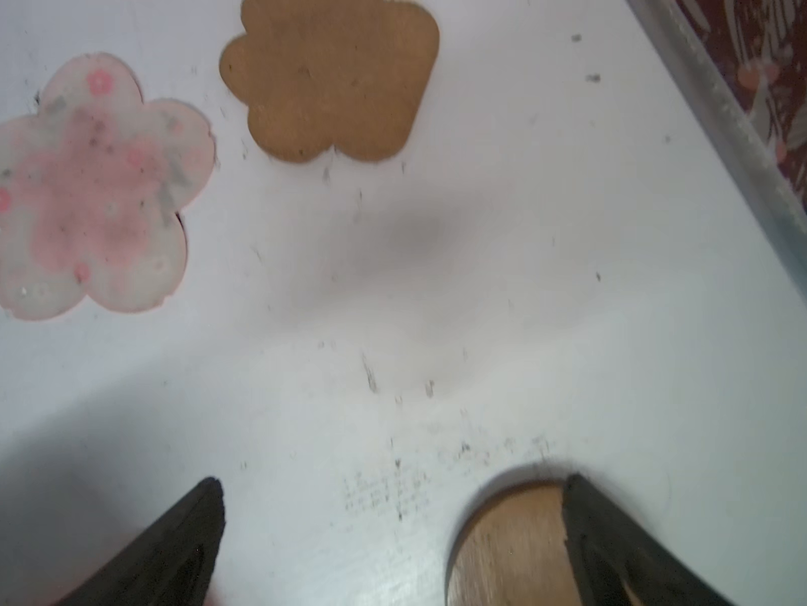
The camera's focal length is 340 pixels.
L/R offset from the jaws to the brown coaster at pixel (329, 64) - Left 3.8 centimeters.
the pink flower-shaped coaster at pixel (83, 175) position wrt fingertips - Left 18.9 centimeters; up 5.9 centimeters; forward 15.1 centimeters.
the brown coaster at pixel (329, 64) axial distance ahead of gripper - 16.9 centimeters.
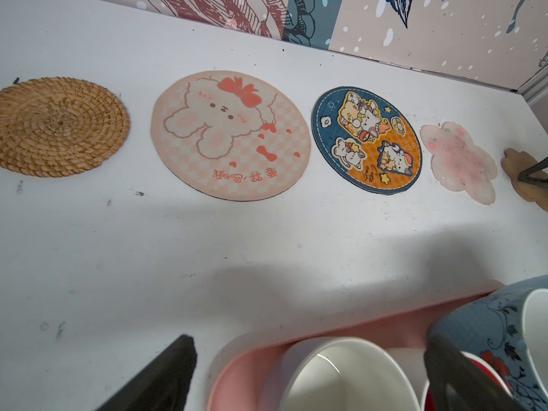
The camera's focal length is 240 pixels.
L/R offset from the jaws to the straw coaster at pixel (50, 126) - Left 23.5 centimeters.
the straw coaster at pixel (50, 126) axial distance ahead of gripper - 16.4 centimeters.
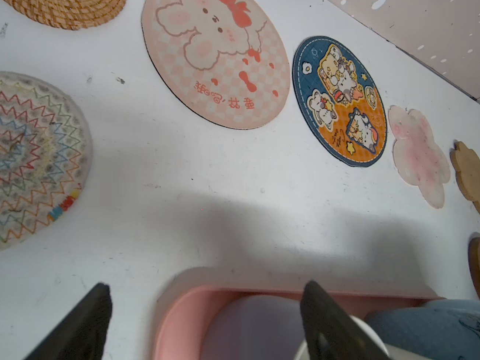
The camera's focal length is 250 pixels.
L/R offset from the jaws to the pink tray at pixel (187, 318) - Left 1.2 centimeters.
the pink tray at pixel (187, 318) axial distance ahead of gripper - 4.5 centimeters.
